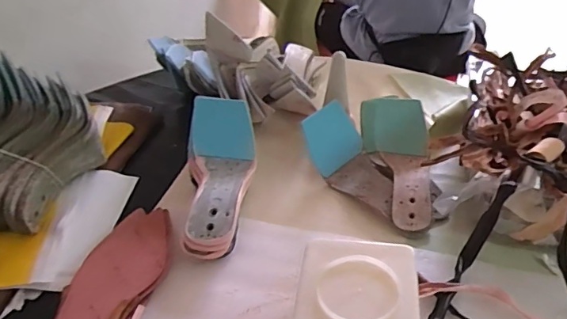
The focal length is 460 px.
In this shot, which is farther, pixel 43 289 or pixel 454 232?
pixel 454 232

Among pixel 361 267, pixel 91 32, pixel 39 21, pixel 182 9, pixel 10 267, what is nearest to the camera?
pixel 361 267

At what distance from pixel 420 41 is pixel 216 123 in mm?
878

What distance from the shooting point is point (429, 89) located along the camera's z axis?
86.9 cm

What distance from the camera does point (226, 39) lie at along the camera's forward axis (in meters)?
0.718

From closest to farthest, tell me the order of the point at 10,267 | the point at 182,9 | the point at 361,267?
1. the point at 361,267
2. the point at 10,267
3. the point at 182,9

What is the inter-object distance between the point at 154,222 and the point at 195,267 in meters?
0.088

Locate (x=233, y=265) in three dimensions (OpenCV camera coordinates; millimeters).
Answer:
(-54, 120, 524)

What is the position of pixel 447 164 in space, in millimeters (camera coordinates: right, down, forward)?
(261, 7, 703)

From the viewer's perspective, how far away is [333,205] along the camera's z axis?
0.610 meters

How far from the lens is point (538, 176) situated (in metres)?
0.470

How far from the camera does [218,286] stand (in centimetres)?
49.8

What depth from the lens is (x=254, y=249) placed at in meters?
0.545

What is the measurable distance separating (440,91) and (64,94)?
615 millimetres

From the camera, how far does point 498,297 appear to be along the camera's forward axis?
46.0 centimetres

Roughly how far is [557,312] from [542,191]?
13.4 cm

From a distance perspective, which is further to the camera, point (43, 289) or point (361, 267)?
point (43, 289)

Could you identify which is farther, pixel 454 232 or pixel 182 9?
pixel 182 9

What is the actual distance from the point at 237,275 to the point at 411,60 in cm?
102.3

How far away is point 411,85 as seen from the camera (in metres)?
0.877

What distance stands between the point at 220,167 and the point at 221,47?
0.210 meters

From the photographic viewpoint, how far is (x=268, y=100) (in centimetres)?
79.6

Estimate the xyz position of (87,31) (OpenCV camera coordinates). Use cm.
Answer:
(-36.3, -23.8, 99.1)
